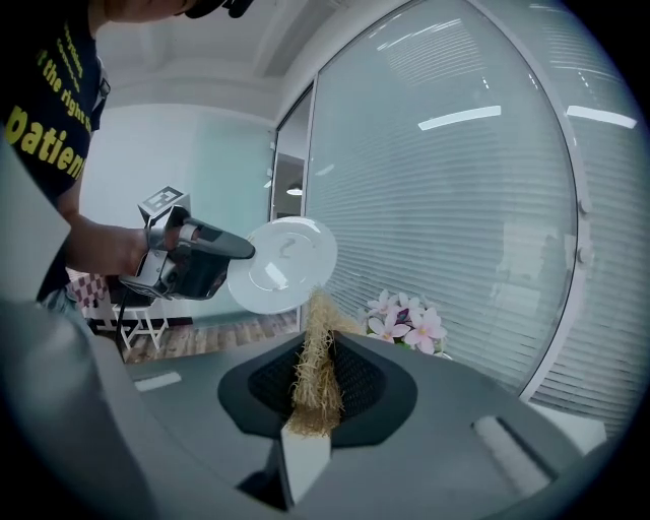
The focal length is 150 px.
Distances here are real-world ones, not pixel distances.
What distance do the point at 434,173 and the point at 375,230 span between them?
0.862 feet

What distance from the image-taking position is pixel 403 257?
44.5cm

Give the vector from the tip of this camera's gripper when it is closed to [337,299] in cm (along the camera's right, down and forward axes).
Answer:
(6.9, 14.7, 60.0)

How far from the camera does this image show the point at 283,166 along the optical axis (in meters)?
1.937

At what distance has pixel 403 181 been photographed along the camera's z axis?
0.423 metres

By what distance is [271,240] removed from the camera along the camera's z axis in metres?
0.201

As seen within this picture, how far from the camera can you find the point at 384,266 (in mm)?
504

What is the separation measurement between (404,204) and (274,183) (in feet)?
5.256

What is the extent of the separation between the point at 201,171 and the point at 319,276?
1789 millimetres

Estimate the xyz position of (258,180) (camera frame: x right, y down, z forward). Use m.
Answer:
(-0.728, -0.844, 1.512)

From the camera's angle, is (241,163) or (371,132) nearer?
(371,132)

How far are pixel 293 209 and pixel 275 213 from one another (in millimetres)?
465

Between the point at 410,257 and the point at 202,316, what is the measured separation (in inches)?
77.62

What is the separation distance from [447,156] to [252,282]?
535 mm

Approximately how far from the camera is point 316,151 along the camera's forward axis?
0.802 metres

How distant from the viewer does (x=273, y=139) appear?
59.12 inches

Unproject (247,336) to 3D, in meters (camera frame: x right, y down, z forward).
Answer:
(-0.794, 0.824, 1.376)

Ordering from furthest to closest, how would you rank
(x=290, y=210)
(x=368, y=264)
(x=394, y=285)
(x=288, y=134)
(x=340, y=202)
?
(x=290, y=210)
(x=288, y=134)
(x=340, y=202)
(x=368, y=264)
(x=394, y=285)

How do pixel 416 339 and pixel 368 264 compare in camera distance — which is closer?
pixel 416 339

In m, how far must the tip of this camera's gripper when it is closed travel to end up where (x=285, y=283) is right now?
0.086

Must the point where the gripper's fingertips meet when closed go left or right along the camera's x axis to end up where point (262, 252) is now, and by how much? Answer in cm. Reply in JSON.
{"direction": "left", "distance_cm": 7.5}

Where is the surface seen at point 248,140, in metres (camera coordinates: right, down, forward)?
(-0.837, -1.278, 1.345)

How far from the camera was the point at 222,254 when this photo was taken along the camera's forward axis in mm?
170

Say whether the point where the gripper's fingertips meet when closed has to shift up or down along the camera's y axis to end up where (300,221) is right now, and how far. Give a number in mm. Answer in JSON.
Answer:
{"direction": "up", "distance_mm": 100}

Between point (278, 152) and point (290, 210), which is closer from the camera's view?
point (278, 152)

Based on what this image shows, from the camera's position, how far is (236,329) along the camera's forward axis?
4.804 feet

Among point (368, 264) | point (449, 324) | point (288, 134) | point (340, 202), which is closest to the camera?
point (449, 324)
